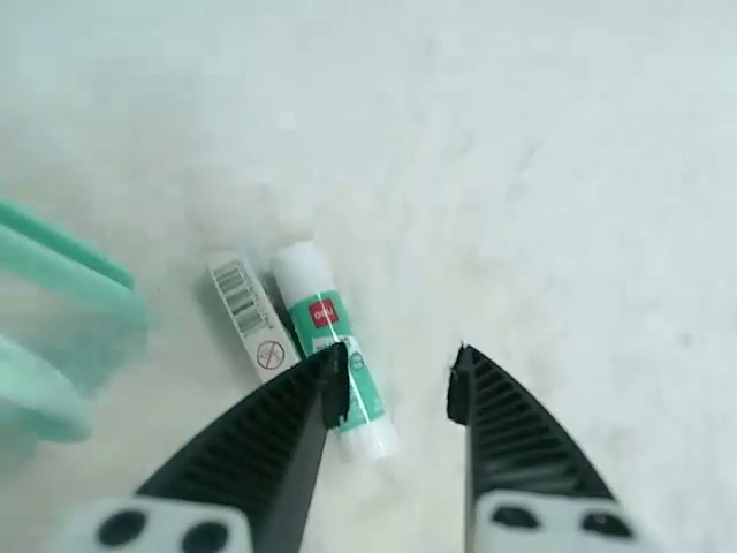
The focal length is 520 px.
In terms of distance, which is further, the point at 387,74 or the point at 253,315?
the point at 387,74

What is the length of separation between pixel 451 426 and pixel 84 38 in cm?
23.6

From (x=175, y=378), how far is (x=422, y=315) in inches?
3.84

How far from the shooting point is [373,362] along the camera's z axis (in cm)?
19.8

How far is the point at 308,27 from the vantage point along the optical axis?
0.235 m

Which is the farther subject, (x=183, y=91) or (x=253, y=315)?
(x=183, y=91)

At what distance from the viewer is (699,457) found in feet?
0.618

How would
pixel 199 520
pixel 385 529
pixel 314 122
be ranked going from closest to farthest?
pixel 199 520, pixel 385 529, pixel 314 122

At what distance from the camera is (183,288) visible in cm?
20.7

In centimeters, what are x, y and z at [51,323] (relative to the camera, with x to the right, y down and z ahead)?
(-13.0, 1.8, 20.6)

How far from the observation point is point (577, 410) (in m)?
0.193

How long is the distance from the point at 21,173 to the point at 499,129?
8.06 inches

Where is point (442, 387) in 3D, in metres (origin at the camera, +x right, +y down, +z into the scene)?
(0.024, 0.042, 0.196)

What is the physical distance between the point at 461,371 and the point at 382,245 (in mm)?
93

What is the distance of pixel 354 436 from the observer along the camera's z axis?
0.178 m

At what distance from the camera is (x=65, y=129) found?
227mm

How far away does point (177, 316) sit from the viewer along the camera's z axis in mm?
205
